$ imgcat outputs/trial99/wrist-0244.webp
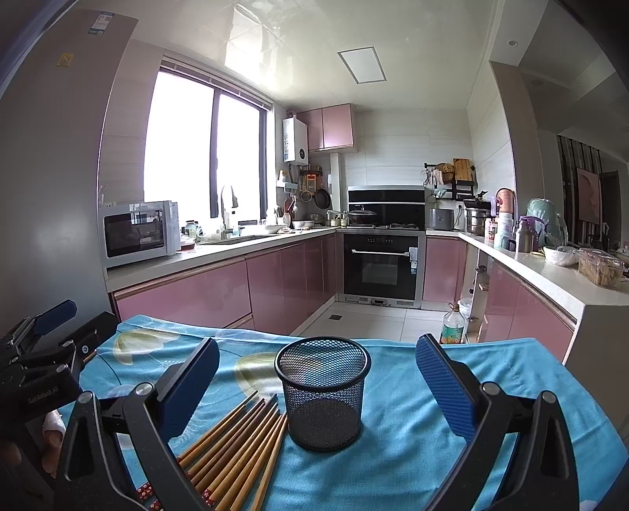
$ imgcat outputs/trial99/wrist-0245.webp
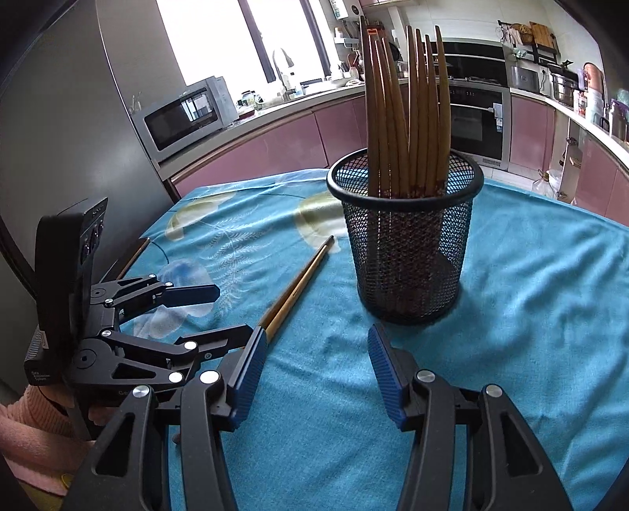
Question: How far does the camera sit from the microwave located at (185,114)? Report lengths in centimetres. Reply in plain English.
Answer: The depth of the microwave located at (185,114) is 70 centimeters.

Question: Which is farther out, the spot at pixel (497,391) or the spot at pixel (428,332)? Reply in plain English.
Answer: Of the spot at pixel (497,391) and the spot at pixel (428,332), the more remote from the camera is the spot at pixel (428,332).

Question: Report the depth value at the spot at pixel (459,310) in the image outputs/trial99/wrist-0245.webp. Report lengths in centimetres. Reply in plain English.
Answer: In camera coordinates, the spot at pixel (459,310) in the image outputs/trial99/wrist-0245.webp has a depth of 15 centimeters.

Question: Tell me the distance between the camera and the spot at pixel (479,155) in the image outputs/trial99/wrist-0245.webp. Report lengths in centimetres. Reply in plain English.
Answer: The spot at pixel (479,155) in the image outputs/trial99/wrist-0245.webp is at a depth of 164 centimeters.

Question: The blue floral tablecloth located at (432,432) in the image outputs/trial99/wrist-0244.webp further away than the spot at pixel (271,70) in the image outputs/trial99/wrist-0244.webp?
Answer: No.

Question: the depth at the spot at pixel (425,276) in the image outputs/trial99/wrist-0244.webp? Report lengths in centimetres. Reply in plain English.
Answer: Measured from the camera, the spot at pixel (425,276) in the image outputs/trial99/wrist-0244.webp is 219 centimeters away.

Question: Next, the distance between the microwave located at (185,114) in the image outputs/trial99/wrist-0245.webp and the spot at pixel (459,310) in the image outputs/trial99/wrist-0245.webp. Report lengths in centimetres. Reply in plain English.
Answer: The estimated distance from the spot at pixel (459,310) in the image outputs/trial99/wrist-0245.webp to the microwave located at (185,114) in the image outputs/trial99/wrist-0245.webp is 106 centimeters.

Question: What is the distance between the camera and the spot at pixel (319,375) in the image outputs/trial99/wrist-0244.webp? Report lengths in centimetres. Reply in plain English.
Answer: Relative to the camera, the spot at pixel (319,375) in the image outputs/trial99/wrist-0244.webp sits at a depth of 23 centimeters.

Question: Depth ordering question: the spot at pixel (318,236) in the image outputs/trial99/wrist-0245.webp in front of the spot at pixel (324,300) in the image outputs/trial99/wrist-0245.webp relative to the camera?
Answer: No.

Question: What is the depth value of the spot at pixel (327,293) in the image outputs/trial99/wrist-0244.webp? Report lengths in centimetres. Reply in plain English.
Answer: Looking through the camera, the spot at pixel (327,293) in the image outputs/trial99/wrist-0244.webp is about 243 centimeters away.

